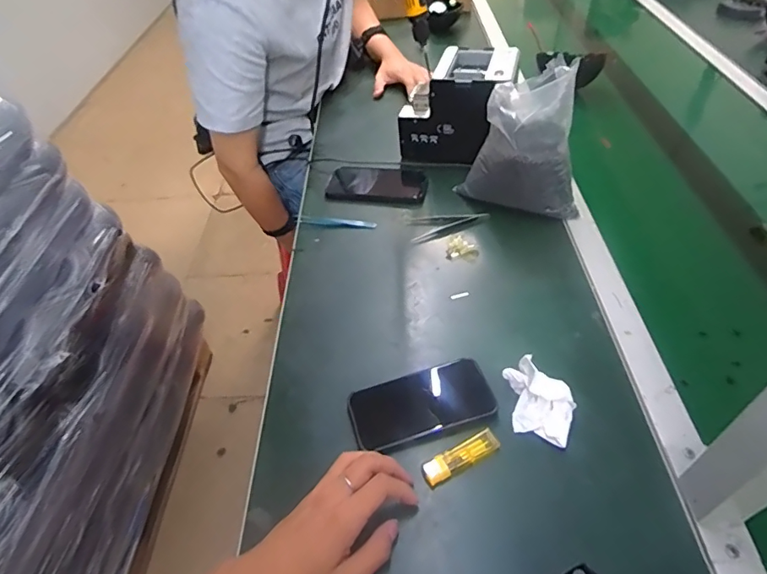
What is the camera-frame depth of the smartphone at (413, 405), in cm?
50.8
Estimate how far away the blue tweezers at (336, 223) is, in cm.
73.4
